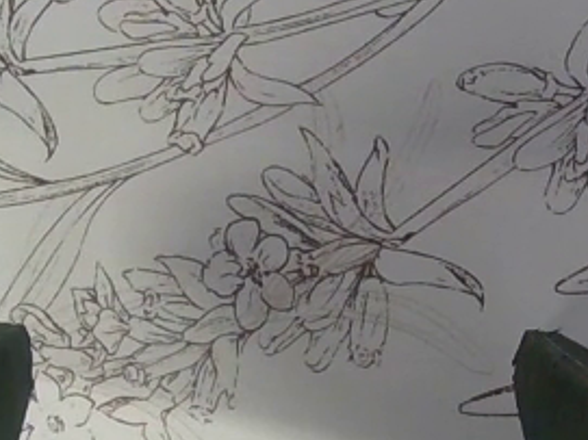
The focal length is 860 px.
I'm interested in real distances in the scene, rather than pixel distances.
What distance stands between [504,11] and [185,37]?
65 millimetres

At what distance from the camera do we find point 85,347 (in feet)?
0.61

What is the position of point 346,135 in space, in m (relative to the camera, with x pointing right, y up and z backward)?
(0.010, 0.017, -0.171)

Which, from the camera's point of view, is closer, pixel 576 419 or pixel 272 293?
pixel 576 419

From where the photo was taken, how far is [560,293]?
0.16 meters

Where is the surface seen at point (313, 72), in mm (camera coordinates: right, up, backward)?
(4, 30, -173)

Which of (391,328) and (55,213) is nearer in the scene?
(391,328)

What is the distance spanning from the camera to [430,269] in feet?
0.55

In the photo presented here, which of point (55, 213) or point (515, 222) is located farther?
point (55, 213)

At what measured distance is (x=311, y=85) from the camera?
0.17 meters

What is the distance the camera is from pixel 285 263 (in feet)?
0.57

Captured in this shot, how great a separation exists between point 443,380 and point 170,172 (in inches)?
2.79

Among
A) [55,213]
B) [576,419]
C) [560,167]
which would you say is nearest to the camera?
[576,419]

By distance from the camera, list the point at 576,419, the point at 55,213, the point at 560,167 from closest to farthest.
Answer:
the point at 576,419, the point at 560,167, the point at 55,213

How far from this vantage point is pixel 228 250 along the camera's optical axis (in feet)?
0.58

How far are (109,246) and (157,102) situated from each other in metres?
0.03

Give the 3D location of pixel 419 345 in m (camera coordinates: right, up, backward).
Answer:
(0.025, -0.025, -0.166)

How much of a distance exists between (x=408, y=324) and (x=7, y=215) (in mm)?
93

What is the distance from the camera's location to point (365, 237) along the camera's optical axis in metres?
0.17

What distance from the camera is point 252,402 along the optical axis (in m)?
0.17

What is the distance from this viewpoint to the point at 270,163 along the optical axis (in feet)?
0.57

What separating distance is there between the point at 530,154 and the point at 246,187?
5.7 centimetres
